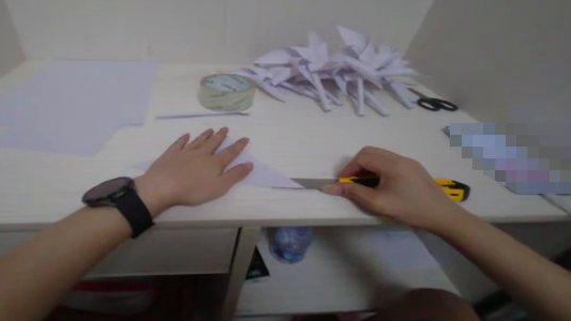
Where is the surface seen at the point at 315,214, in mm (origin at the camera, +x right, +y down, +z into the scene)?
(25, 70, 378)

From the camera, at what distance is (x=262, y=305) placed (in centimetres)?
60.6

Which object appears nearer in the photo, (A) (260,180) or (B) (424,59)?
(A) (260,180)

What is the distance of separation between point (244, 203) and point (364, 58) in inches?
15.93

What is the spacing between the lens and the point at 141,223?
29.1cm

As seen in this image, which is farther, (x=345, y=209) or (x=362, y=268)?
(x=362, y=268)

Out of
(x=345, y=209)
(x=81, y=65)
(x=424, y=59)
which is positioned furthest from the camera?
(x=424, y=59)

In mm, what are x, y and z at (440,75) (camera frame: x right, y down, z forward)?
(274, -210, 653)

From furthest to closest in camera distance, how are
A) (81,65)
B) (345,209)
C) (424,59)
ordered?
1. (424,59)
2. (81,65)
3. (345,209)

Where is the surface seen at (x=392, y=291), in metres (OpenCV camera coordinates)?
(0.165, 0.281, 0.678)

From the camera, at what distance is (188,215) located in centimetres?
34.5

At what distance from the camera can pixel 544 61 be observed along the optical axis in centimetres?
51.9

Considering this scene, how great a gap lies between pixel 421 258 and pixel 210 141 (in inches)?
19.68

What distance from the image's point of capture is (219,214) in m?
0.352

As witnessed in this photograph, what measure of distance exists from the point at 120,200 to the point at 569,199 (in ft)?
1.573

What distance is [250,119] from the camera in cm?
50.0

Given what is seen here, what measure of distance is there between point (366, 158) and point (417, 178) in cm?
5.2

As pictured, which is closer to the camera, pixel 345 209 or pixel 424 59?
pixel 345 209

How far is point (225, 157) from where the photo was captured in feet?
1.305

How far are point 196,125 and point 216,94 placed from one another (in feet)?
0.244

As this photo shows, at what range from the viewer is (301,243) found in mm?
666

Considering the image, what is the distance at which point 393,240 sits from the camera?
2.382 ft

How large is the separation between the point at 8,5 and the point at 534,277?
0.814m
